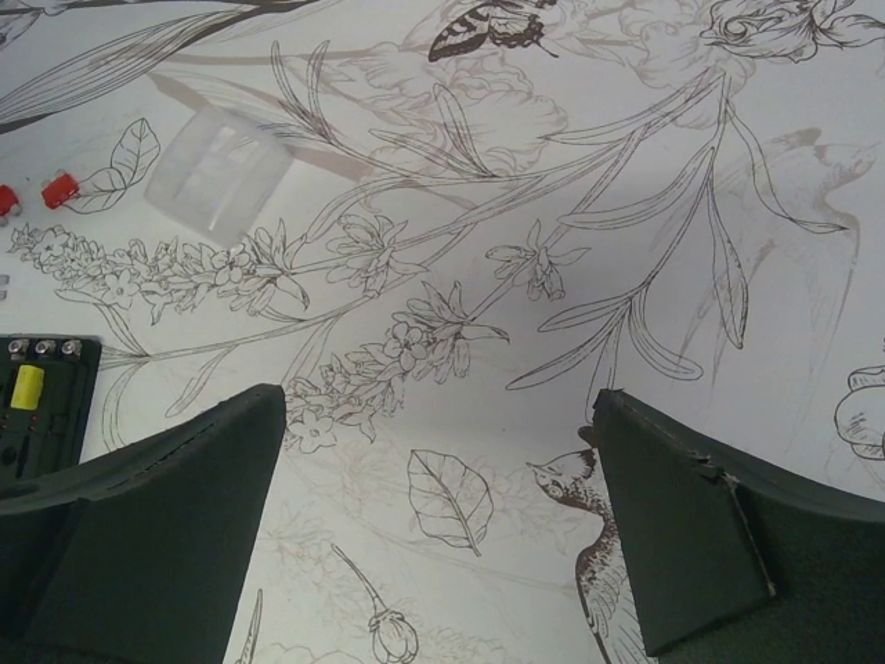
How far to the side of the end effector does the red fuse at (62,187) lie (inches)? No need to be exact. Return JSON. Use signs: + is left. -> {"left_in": 8}
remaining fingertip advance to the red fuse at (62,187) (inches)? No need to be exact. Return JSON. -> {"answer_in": 7}
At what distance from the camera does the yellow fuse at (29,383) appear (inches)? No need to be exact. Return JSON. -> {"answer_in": 9}
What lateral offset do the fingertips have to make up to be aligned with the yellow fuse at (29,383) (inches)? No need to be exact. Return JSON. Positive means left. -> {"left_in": 7}
